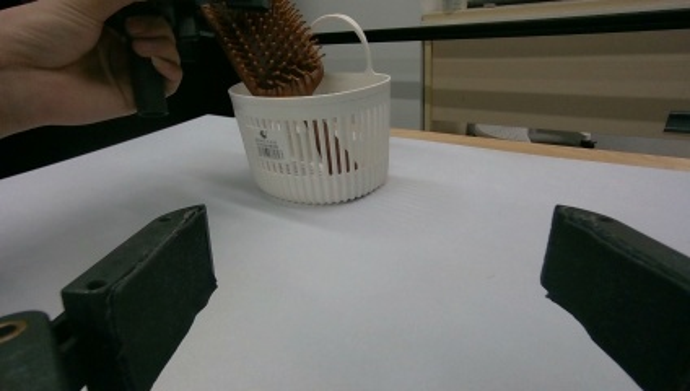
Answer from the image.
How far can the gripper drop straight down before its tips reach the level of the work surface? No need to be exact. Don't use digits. ten centimetres
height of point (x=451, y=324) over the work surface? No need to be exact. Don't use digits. zero centimetres
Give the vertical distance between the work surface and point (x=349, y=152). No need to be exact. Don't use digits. five centimetres
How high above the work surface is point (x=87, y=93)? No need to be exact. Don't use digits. twelve centimetres
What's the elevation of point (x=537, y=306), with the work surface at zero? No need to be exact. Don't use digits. zero centimetres
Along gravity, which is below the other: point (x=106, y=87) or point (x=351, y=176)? point (x=351, y=176)
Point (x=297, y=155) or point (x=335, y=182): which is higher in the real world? point (x=297, y=155)
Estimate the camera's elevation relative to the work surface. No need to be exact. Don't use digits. sixteen centimetres
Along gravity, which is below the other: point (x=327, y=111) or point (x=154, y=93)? point (x=327, y=111)
